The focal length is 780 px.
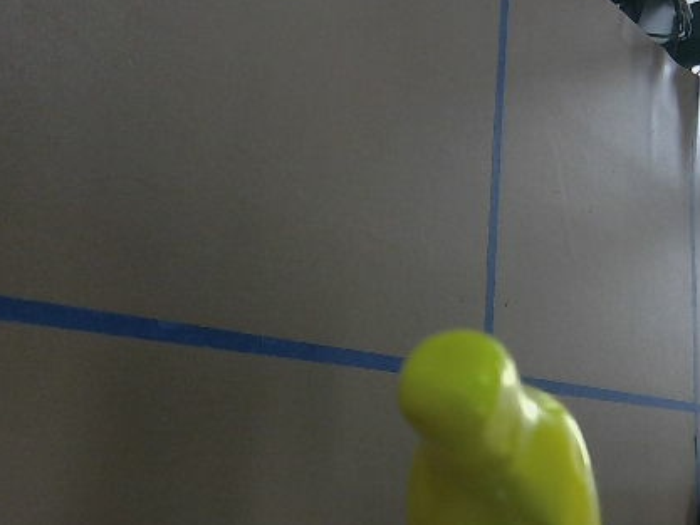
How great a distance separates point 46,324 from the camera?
34.7 centimetres

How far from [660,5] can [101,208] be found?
913 millimetres

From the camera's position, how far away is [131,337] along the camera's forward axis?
375 mm

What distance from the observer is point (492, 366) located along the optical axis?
26.2 centimetres

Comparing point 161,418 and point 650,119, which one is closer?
point 161,418

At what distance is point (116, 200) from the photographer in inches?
14.71

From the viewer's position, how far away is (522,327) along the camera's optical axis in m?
0.609

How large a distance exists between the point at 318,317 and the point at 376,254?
6.5cm

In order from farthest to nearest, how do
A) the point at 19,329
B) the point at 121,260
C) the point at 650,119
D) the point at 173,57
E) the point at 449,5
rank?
1. the point at 650,119
2. the point at 449,5
3. the point at 173,57
4. the point at 121,260
5. the point at 19,329

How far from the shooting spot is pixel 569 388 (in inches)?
25.64

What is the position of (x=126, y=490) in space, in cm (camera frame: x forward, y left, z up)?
(36.8, 10.1, -10.4)

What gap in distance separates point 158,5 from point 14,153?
0.358 ft

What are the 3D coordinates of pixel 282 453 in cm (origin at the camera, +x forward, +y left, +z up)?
(43.3, 3.6, -10.4)

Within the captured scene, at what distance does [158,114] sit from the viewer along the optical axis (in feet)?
1.287

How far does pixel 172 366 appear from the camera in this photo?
388 millimetres

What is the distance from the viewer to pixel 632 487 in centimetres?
71.5

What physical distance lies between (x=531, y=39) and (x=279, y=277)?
0.350 metres

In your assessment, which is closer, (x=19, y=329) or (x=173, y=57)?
(x=19, y=329)

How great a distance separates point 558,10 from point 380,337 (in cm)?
38.0

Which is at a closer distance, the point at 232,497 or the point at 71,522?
the point at 71,522

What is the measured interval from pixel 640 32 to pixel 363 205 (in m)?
0.497

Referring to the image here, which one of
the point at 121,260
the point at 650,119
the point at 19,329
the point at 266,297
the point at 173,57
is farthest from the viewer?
the point at 650,119

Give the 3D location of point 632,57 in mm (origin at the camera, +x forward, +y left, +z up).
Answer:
(794, -297, 216)
